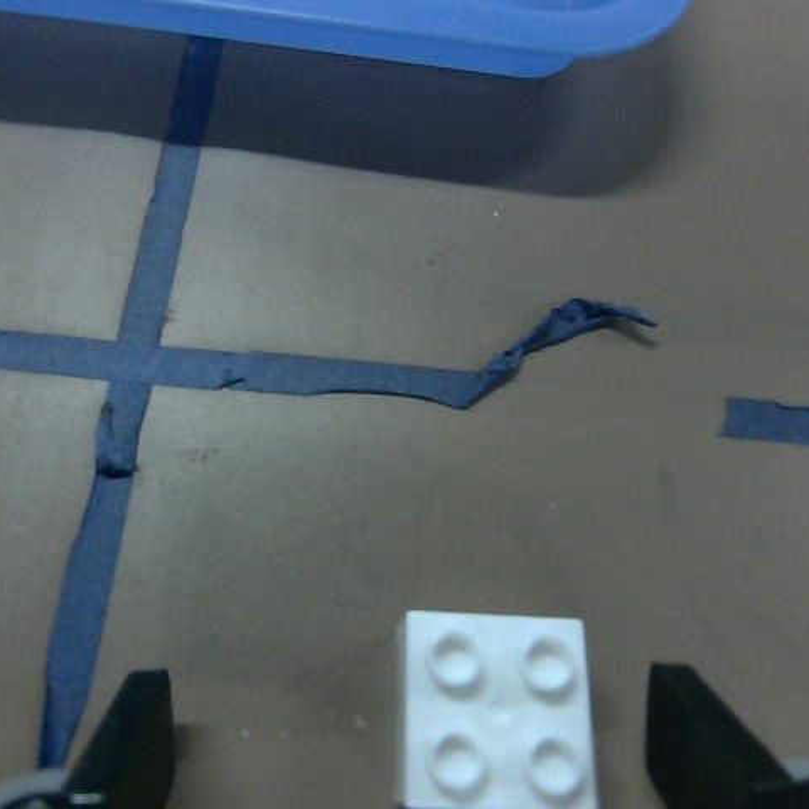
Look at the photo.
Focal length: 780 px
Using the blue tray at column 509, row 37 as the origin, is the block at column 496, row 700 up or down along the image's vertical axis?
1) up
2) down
2
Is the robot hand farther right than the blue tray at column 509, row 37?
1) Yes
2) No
2
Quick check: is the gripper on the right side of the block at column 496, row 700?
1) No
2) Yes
1
